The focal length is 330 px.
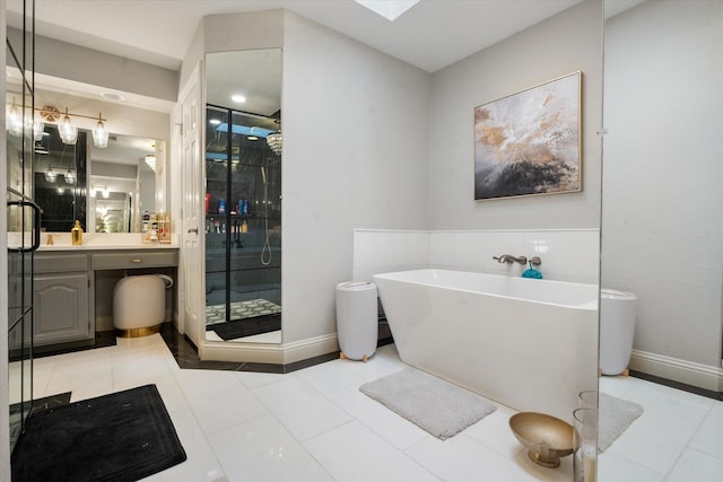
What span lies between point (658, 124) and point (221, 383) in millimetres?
2587

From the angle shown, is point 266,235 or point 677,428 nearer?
point 677,428

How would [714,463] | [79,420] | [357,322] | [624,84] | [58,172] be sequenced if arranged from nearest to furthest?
1. [714,463]
2. [624,84]
3. [79,420]
4. [357,322]
5. [58,172]

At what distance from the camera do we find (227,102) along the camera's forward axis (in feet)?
9.20

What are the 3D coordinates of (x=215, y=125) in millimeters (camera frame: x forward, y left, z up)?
(2783, 1229, 968)

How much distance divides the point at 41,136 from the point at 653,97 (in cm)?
435

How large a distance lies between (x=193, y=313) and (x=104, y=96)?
2.35 m

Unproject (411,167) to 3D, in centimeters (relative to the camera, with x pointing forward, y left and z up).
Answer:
(345, -52, 76)

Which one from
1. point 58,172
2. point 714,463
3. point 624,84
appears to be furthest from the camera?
point 58,172

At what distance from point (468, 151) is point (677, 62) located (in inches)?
87.8

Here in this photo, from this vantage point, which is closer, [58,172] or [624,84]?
[624,84]

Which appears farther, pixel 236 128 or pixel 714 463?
pixel 236 128

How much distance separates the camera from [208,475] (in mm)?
1376

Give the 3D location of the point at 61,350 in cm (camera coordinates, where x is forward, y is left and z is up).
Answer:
(281, 255, -93)

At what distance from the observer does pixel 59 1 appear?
2.42 metres

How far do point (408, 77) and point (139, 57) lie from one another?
2.63 metres

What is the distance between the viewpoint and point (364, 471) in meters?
1.41

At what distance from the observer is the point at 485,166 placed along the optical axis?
120 inches

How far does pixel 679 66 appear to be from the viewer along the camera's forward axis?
1.01 meters

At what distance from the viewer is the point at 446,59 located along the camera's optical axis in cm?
330

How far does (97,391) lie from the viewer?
7.01 feet

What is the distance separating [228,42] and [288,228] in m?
1.53

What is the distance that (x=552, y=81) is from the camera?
102 inches
